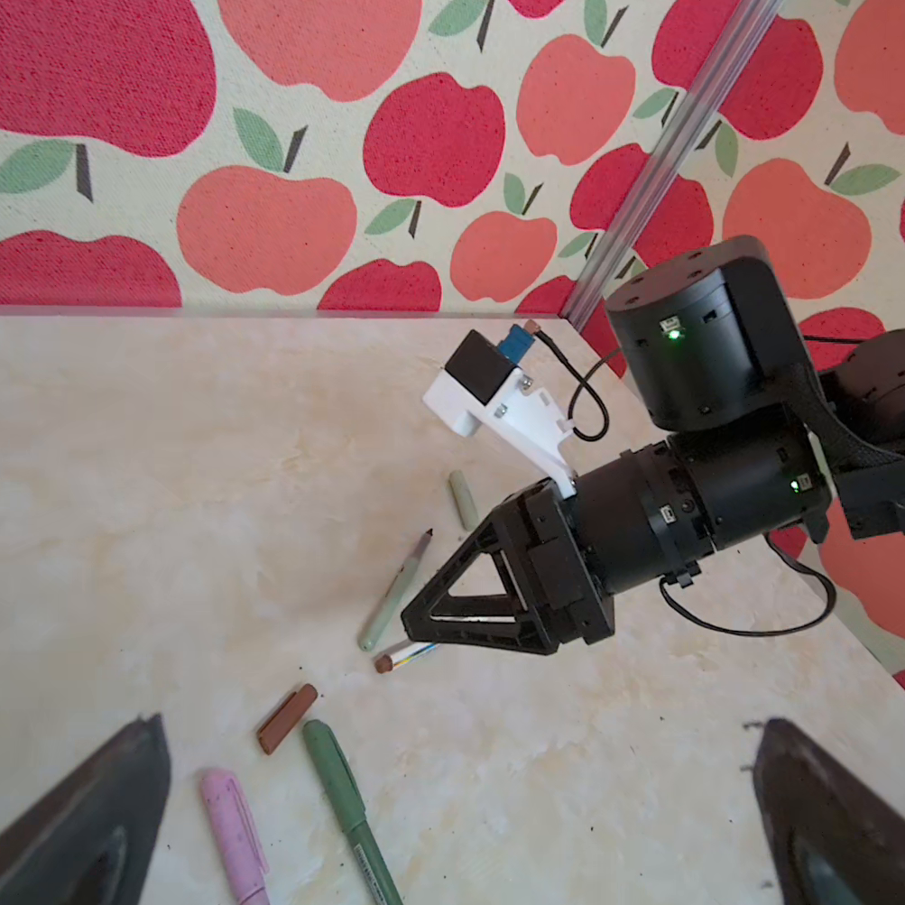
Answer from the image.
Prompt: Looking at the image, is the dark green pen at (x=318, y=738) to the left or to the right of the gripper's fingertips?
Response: Left.

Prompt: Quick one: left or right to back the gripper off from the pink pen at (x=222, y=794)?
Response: Right.

